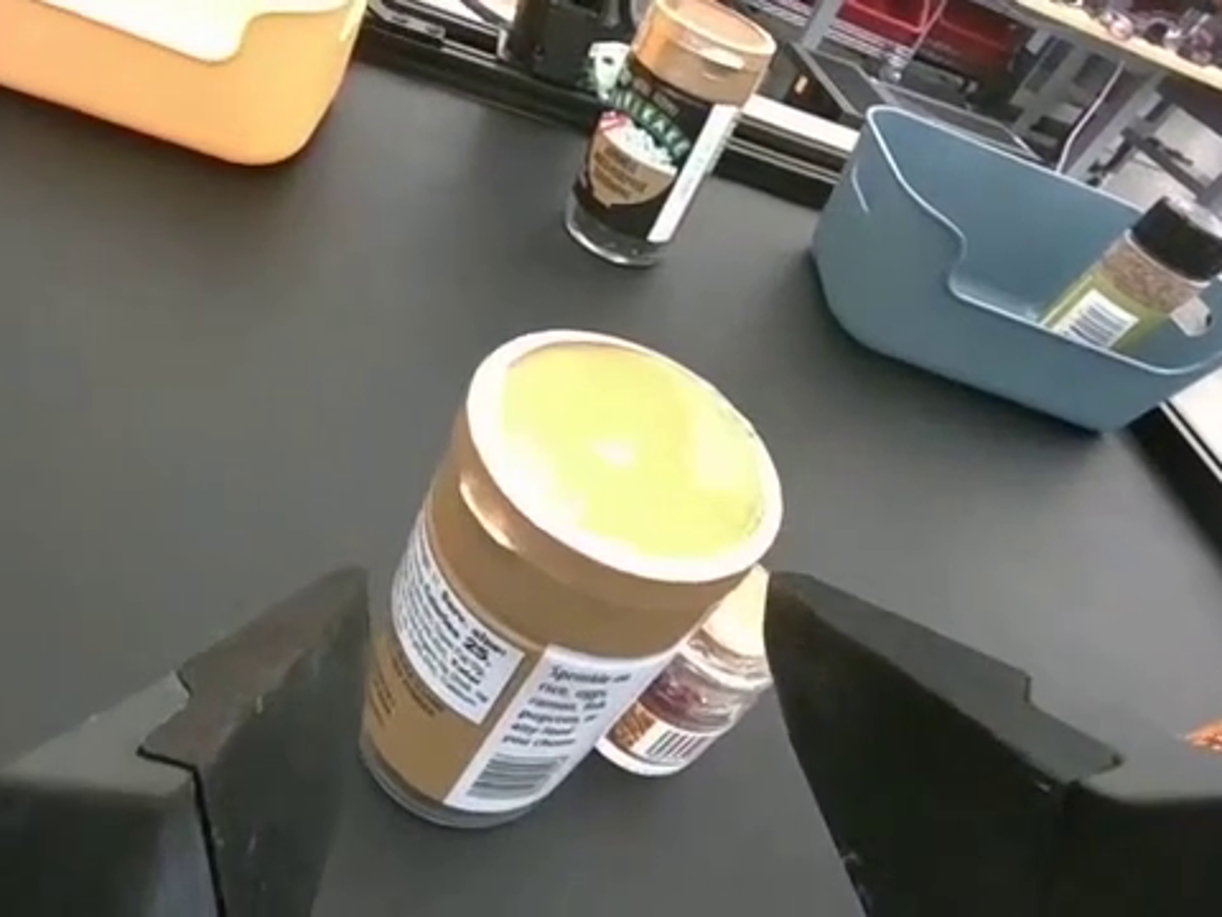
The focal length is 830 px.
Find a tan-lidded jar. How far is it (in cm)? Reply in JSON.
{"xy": [563, 612], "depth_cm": 13.2}
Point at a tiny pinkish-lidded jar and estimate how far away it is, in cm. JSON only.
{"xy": [686, 689], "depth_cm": 19.6}
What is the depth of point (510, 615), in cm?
13.7
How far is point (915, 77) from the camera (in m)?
3.581
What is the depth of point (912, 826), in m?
0.074
